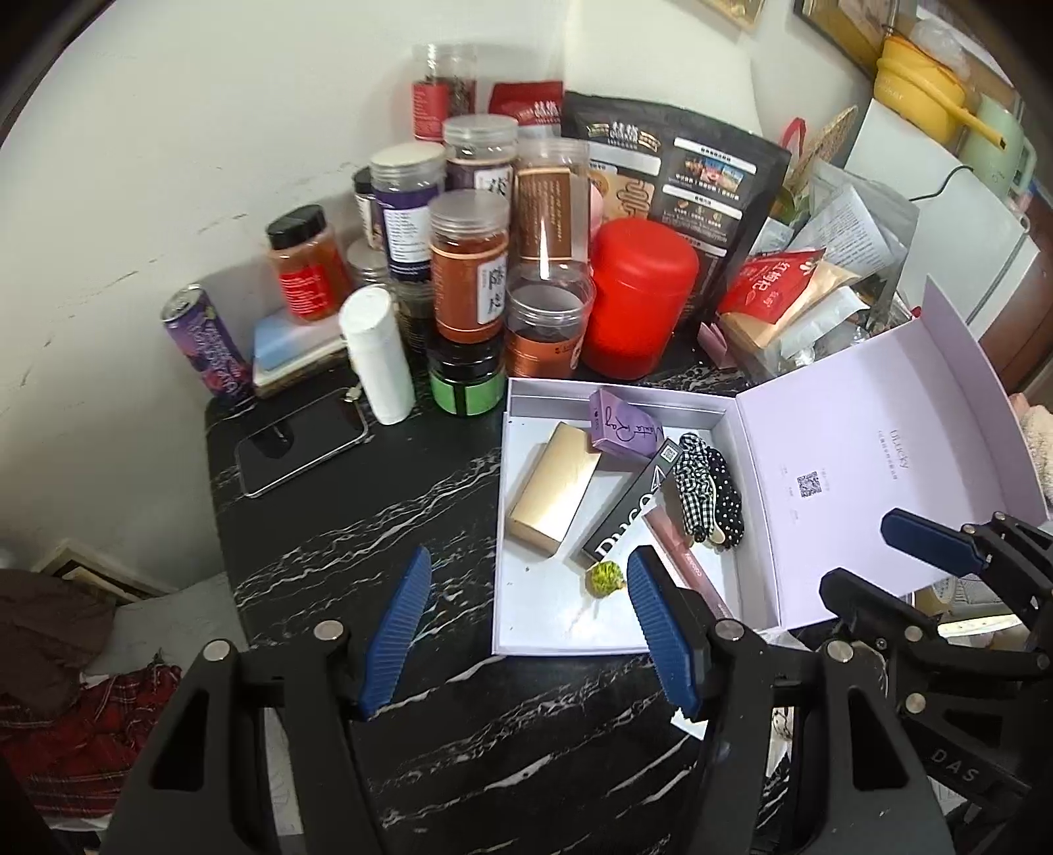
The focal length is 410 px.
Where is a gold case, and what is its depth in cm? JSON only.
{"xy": [556, 490], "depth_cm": 31.2}
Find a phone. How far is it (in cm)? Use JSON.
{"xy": [299, 448], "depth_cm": 35.6}
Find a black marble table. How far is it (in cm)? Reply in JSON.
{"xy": [342, 527], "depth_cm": 32.7}
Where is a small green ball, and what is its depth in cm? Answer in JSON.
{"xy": [605, 579], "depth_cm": 29.5}
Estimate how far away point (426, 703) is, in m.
0.260
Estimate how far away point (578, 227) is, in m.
0.280
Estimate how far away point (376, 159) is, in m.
0.234
